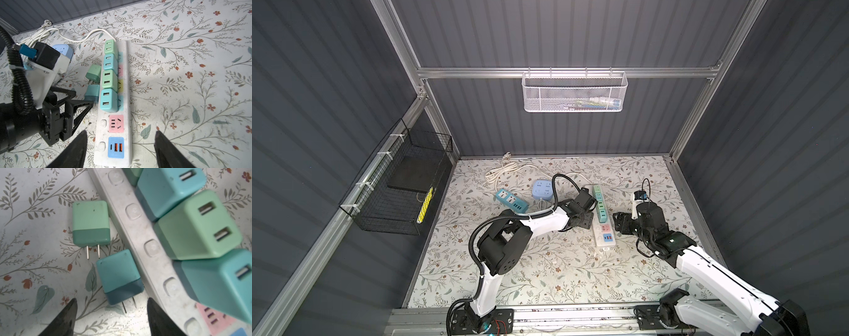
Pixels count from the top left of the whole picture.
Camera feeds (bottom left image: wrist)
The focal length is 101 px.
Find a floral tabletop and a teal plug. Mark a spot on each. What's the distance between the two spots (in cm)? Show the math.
Floral tabletop: at (30, 249), depth ~ 12.6 cm
Teal plug: at (119, 276), depth ~ 10.4 cm
Gap across the image ~ 11.3 cm
Depth gap = 12.6 - 10.4 = 2.2 cm
Distance = sqrt(gap across the image**2 + depth gap**2) = sqrt(11.3**2 + 2.2**2) = 11.5 cm
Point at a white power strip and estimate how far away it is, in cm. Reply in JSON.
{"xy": [138, 231], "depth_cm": 10.8}
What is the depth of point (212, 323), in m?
0.101
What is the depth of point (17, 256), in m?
0.124
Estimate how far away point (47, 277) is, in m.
0.124
